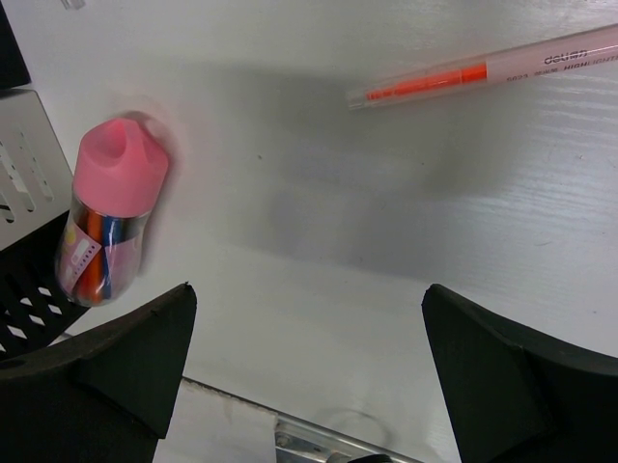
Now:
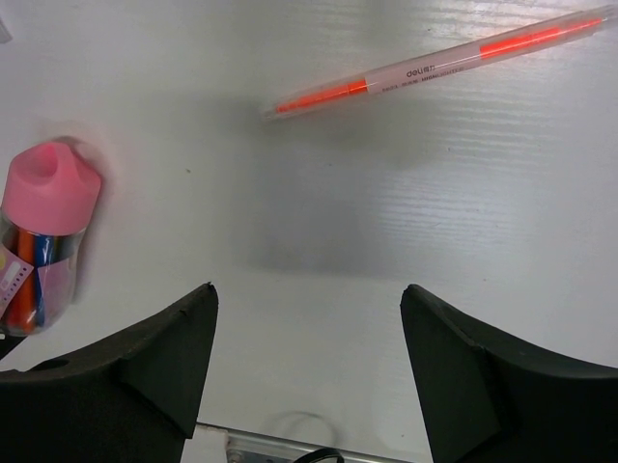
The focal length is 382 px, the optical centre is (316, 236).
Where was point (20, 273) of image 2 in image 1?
[89, 250]
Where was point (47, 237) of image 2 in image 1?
[114, 219]
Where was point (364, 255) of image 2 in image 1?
[449, 267]
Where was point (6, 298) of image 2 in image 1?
[76, 272]
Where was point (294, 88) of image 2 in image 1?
[391, 70]
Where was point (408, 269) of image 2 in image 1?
[500, 289]
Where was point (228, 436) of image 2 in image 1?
[278, 419]
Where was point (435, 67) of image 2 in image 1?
[587, 52]
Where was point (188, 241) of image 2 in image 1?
[254, 230]
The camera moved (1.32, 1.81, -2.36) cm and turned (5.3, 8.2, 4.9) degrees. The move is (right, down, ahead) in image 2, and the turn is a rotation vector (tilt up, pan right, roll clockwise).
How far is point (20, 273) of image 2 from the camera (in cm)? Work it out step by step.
Same point in image 1: (89, 250)
Lens distortion: small
Without the rotation = (89, 250) rotated by (-5.3, -8.2, -4.9) degrees = (8, 313)
Parallax in y = 313 − 273 = 40 px
Pixels from centre = 313 − 236 = 77 px
Depth = (focal length × move down − pixels from centre × move ahead) ÷ parallax = (382 × 1.81 − 77 × (-2.36)) ÷ 40 = (691.42 − (-181.72)) ÷ 40 = 873.14 ÷ 40 = 21.8 cm
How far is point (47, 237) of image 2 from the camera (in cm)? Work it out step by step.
Same point in image 1: (114, 219)
Lens distortion: small
Without the rotation = (114, 219) rotated by (-5.3, -8.2, -4.9) degrees = (38, 276)
Parallax in y = 276 − 237 = 39 px
Pixels from centre = 276 − 236 = 40 px
Depth = (focal length × move down − pixels from centre × move ahead) ÷ parallax = (382 × 1.81 − 40 × (-2.36)) ÷ 39 = (691.42 − (-94.4)) ÷ 39 = 785.82 ÷ 39 = 20.1 cm
